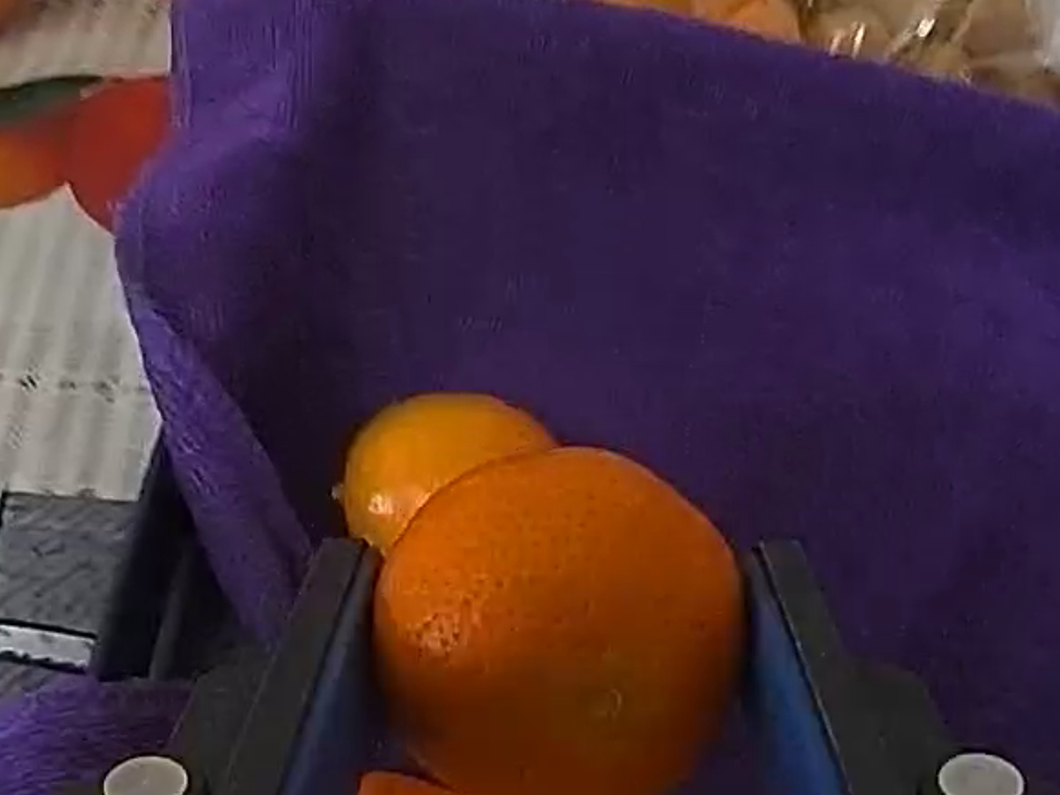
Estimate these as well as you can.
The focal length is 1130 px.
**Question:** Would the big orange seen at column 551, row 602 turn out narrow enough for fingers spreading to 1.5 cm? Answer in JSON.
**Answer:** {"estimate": false}

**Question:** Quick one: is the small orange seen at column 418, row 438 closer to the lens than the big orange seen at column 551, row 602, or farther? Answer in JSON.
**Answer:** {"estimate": "farther"}

